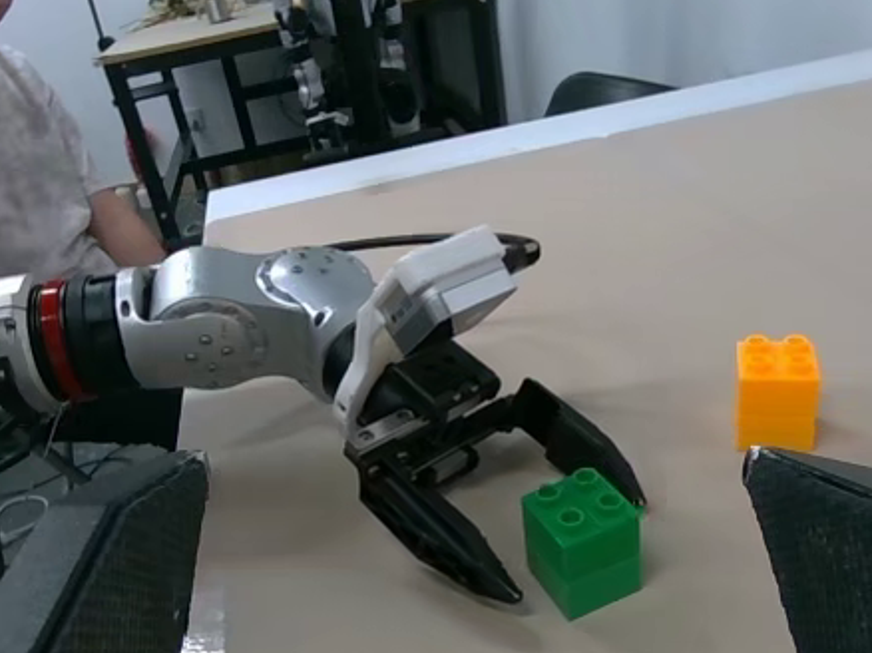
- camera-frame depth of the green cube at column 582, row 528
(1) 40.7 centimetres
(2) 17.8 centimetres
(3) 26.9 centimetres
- 3
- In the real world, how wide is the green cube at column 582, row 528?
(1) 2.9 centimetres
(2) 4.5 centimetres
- 2
